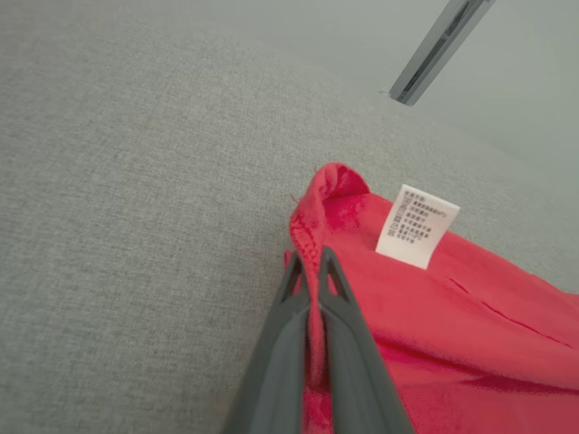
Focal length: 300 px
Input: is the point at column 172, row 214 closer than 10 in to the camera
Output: Yes.
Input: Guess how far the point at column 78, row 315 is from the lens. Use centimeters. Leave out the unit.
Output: 12.4
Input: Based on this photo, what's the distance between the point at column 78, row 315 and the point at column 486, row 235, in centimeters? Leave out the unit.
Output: 27.9
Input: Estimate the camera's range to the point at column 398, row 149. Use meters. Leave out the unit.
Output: 0.278
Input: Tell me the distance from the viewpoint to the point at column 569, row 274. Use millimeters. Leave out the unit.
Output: 255
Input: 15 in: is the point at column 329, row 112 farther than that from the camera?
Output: No.
